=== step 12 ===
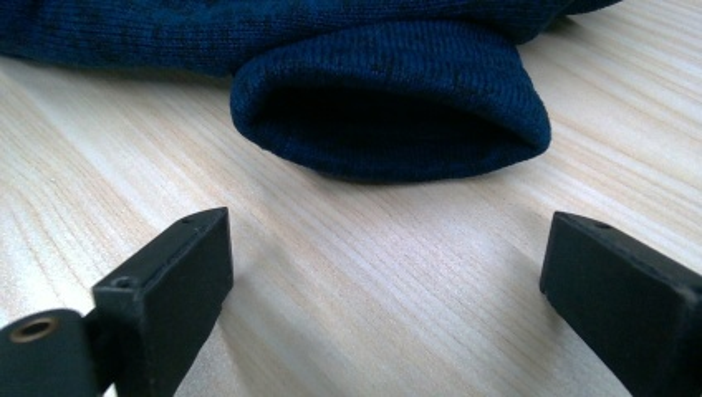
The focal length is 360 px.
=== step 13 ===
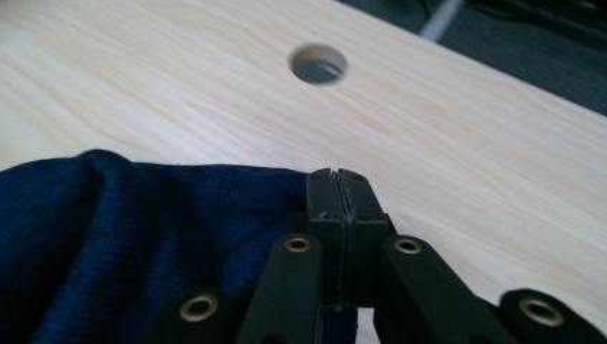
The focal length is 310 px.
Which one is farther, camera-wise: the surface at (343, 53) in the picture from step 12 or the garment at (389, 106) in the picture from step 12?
garment at (389, 106) in the picture from step 12
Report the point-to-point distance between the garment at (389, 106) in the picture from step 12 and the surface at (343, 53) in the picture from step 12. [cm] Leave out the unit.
3.1
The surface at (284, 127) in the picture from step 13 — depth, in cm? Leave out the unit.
23.7
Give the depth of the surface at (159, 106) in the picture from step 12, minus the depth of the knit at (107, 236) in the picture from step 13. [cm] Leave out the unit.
2.0
